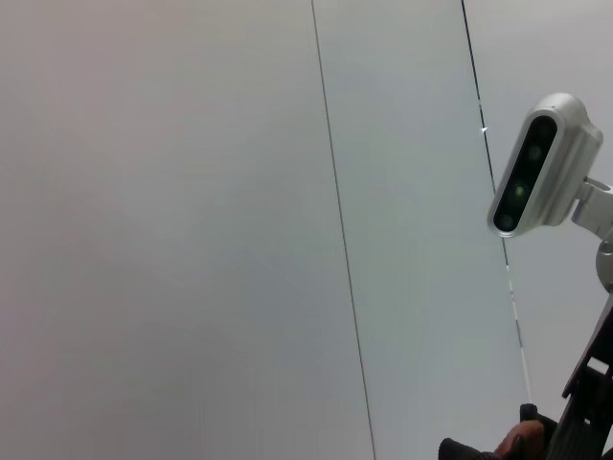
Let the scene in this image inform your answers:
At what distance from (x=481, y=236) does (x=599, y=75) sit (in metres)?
0.292

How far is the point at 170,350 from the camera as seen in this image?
20.42 inches

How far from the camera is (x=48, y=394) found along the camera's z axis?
17.45 inches

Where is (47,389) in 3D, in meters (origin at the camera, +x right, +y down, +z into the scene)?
(-0.190, 0.118, 0.443)

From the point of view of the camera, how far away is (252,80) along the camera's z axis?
650mm

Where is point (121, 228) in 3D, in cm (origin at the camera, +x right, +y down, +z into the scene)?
(-15.5, -0.3, 50.7)

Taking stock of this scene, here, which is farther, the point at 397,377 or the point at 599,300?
the point at 599,300

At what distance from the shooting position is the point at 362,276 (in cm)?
71.8

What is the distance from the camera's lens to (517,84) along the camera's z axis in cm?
94.6

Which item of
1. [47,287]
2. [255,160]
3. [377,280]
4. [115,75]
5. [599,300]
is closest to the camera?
[47,287]

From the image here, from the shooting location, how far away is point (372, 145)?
78.0cm

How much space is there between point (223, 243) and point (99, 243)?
0.419 feet

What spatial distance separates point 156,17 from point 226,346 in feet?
1.074

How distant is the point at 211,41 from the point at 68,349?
34.4cm

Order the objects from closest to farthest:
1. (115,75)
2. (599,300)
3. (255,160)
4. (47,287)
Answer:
(47,287)
(115,75)
(255,160)
(599,300)

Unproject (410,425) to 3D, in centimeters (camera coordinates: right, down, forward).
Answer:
(13.7, 24.0, 73.1)

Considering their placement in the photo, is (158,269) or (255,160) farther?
(255,160)

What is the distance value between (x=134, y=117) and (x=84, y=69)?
0.186 ft

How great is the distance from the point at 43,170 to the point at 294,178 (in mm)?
279

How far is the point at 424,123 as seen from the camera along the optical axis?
0.873m

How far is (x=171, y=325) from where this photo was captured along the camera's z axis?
52.4 cm

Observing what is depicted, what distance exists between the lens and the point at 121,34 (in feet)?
1.784

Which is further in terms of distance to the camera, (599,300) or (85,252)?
(599,300)
